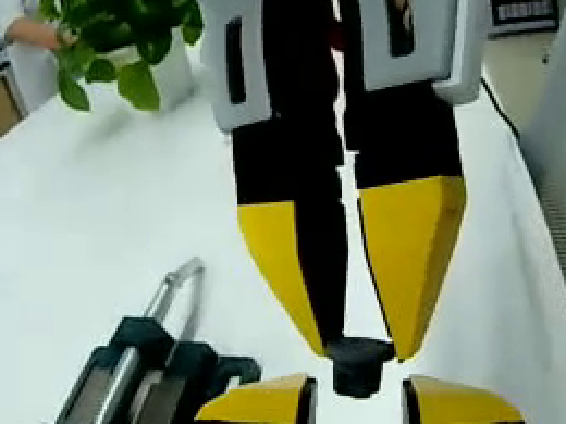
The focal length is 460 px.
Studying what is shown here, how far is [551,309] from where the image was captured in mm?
230

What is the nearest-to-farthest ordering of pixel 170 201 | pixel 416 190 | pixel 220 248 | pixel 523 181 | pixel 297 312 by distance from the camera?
pixel 416 190
pixel 297 312
pixel 523 181
pixel 220 248
pixel 170 201

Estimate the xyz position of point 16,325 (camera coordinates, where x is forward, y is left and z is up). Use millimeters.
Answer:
(382, 260, -111)

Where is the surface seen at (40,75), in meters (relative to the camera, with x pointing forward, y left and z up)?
(1.511, 0.931, 0.489)

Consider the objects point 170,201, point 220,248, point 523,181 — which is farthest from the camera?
point 170,201

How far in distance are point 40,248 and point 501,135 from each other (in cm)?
51.8

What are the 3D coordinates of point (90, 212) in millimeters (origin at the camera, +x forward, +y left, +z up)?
(530, 237, -3)

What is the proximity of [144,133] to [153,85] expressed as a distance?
0.08m

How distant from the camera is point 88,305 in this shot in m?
0.37

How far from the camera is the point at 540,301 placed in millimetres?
237

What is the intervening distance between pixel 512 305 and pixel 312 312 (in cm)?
17.6

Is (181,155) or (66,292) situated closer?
(66,292)

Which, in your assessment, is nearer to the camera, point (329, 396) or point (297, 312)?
point (297, 312)

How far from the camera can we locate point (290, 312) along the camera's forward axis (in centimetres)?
12.9

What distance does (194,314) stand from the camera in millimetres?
327

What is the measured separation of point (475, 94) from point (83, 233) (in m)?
0.48

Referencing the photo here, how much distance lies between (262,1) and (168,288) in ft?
0.72

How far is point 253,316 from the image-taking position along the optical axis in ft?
1.01

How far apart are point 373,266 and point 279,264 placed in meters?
0.03

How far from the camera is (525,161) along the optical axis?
0.36m

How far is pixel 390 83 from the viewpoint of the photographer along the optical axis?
4.04 inches

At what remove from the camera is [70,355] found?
0.33m

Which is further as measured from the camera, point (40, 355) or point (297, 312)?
point (40, 355)
